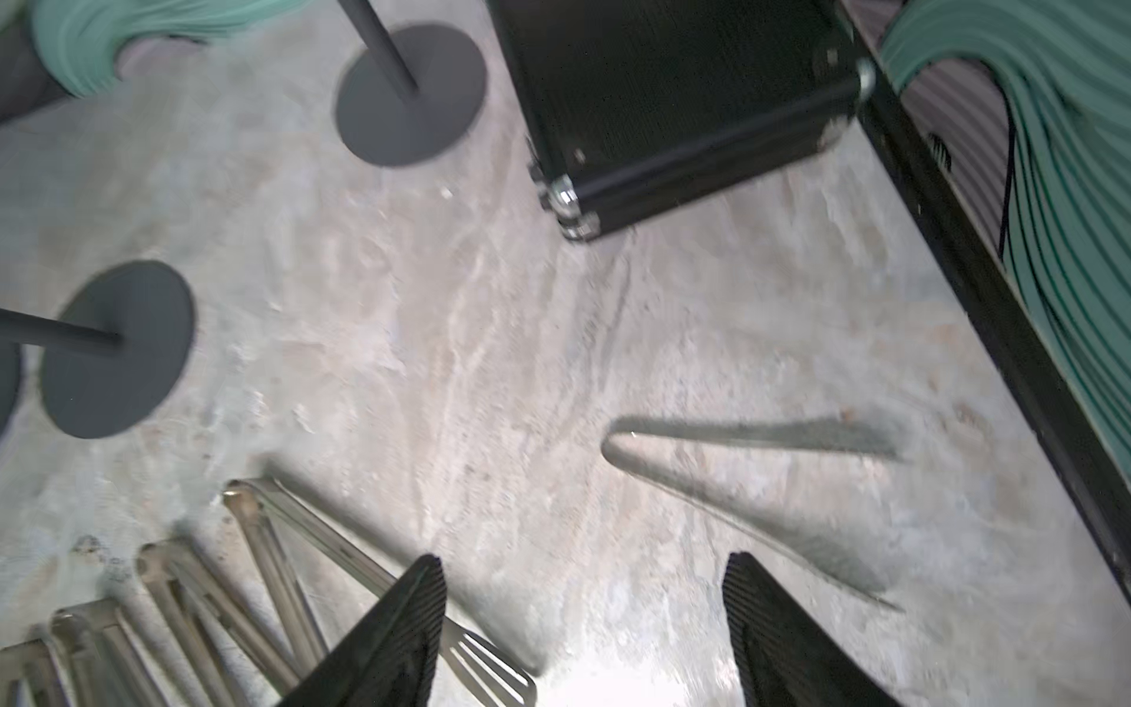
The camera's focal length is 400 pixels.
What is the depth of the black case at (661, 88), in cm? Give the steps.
Actual size ~ 21.9 cm
Edges: (526, 122), (850, 41)
Size in pixels = sqrt((850 - 526)**2 + (122 - 41)**2) = 334 px
Depth = focal length * actual size / size in pixels = 400 * 21.9 / 334 = 26.2 cm
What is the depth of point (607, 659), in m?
0.242
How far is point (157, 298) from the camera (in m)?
0.340
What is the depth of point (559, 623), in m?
0.249
